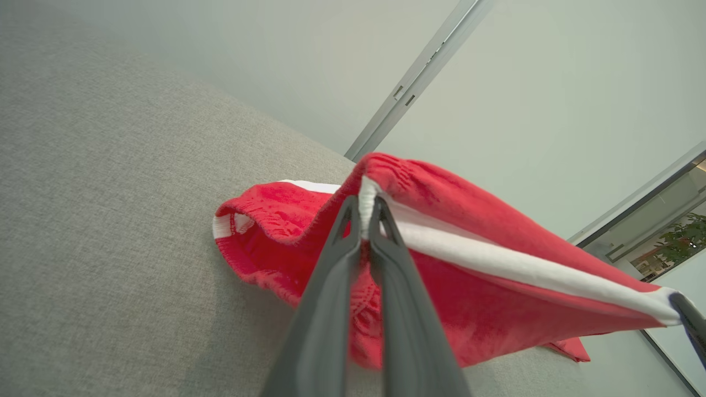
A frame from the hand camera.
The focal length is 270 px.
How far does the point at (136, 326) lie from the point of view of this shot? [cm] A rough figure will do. 15
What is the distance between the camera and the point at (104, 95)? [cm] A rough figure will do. 26
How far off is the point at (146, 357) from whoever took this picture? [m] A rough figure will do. 0.15
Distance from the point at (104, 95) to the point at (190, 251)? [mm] 194
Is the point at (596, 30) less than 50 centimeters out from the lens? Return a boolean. False
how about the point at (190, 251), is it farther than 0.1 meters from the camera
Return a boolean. True
